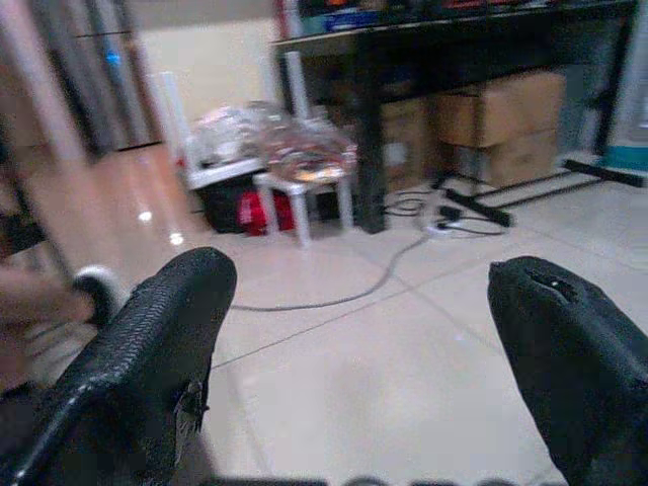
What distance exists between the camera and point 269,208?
150.9 cm

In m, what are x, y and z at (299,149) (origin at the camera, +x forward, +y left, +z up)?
(1.307, 0.094, 0.296)

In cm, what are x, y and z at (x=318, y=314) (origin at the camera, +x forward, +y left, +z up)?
(111.4, 2.8, -19.3)

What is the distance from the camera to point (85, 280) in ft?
3.139

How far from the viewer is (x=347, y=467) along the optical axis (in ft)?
2.413

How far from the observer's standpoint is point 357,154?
1394 millimetres

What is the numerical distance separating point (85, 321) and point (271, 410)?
0.491 m

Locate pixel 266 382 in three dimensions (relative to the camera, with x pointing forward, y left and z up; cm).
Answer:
(92.9, 14.0, -31.4)

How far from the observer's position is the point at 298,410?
2.798 ft

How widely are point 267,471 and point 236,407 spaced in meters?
0.169

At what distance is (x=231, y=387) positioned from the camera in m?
0.929

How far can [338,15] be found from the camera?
4.932 feet

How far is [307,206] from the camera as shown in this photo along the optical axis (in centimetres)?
163.5

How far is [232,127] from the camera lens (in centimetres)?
156.2
